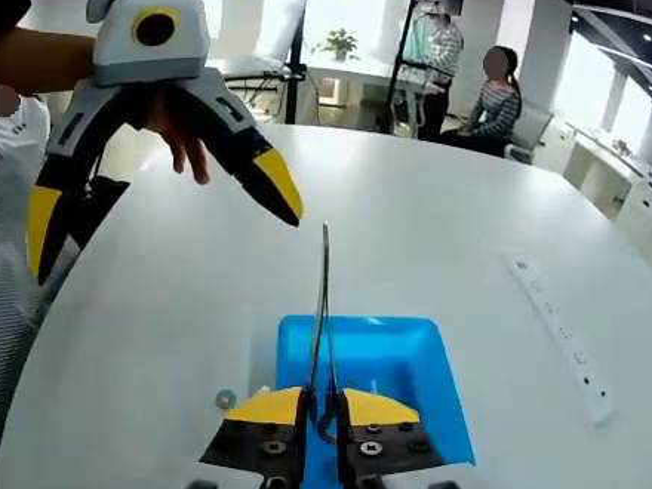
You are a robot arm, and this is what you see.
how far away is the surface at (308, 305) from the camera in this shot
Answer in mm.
298mm

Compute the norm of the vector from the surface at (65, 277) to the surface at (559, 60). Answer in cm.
490.7cm

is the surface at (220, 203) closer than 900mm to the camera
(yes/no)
Yes

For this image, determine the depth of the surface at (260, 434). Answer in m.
0.074m

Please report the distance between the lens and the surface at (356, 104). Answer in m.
2.761m

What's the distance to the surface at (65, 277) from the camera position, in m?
0.279m

